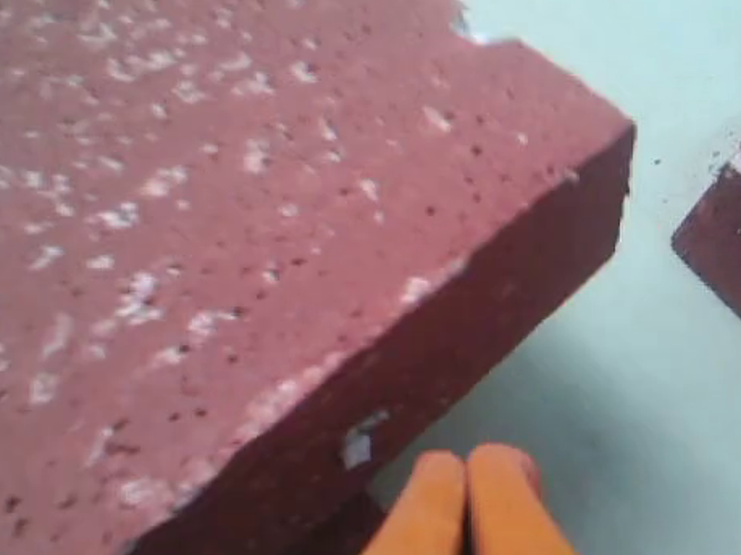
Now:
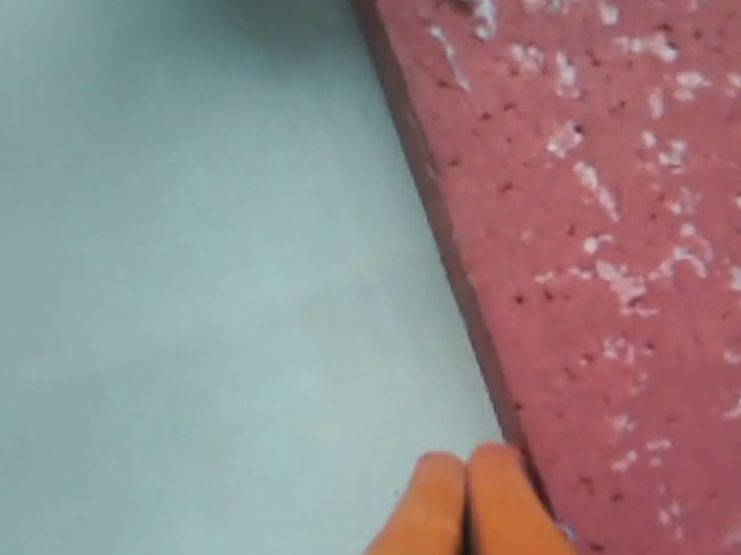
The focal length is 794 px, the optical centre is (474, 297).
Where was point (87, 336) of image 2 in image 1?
out of view
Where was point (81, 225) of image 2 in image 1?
out of view
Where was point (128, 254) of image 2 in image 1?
out of view
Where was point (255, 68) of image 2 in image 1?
out of view
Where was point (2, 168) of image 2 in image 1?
out of view
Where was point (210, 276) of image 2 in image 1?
out of view
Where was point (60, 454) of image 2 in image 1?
out of view
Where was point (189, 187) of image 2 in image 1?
out of view
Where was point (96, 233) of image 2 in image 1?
out of view
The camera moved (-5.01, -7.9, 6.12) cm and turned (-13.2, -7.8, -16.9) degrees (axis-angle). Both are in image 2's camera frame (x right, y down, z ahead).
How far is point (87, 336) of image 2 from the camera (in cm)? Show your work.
Match in image 1: out of view, so can't triangulate
Estimated depth ≈ 15.7 cm
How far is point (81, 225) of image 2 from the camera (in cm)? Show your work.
Match in image 1: out of view, so can't triangulate
Estimated depth ≈ 15.9 cm
